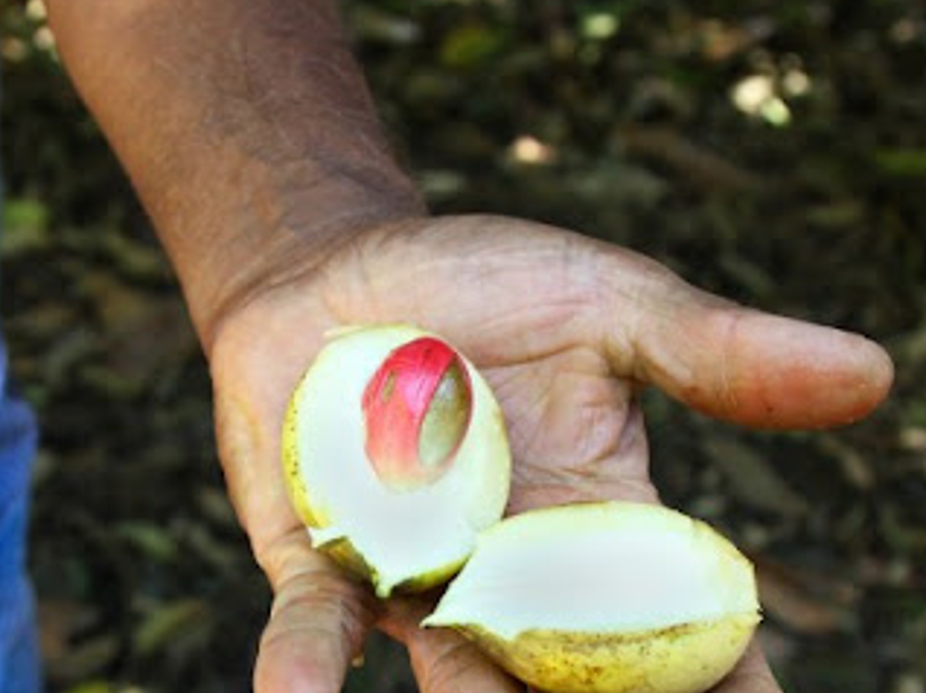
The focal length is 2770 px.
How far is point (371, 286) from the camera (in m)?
0.654
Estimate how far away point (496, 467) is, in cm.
65.1
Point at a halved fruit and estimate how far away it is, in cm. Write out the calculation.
Position in the image: (607, 604)
Endpoints: (446, 592), (758, 615)
Apparent span = sqrt((758 - 446)**2 + (615 - 592)**2) = 313 px
Physical span ~ 6.9 cm
Depth = focal length * physical span / apparent span = 2770 * 6.9 / 313 = 61.1 cm
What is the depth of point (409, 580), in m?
0.639
